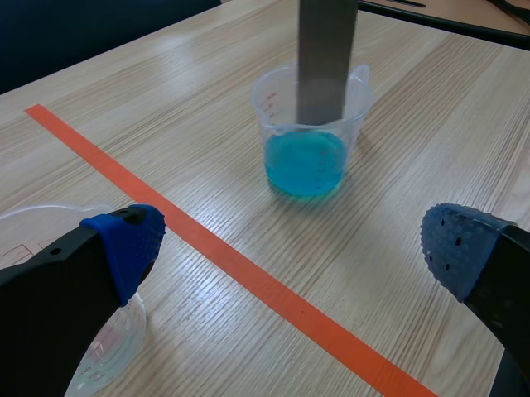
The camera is 220 millimetres above the work surface.
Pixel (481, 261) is 144 millimetres above the work surface.
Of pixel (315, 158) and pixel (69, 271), pixel (69, 271) is higher.
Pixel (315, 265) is 0 millimetres above the work surface.
